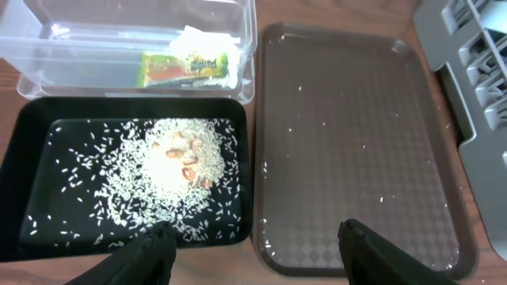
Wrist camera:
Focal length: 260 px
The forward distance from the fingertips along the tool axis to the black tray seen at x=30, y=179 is 181 millimeters.
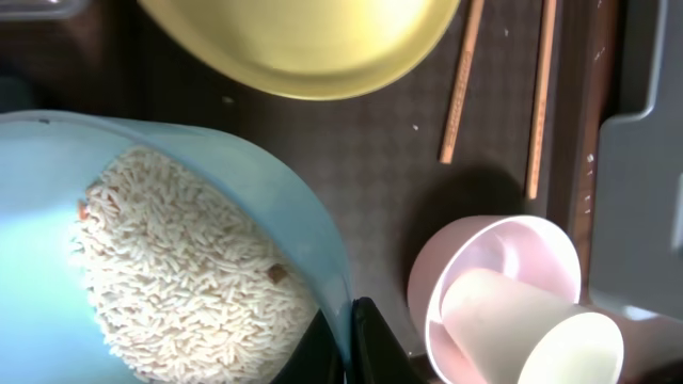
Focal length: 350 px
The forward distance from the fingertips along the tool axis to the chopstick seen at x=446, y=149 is 150 millimeters.
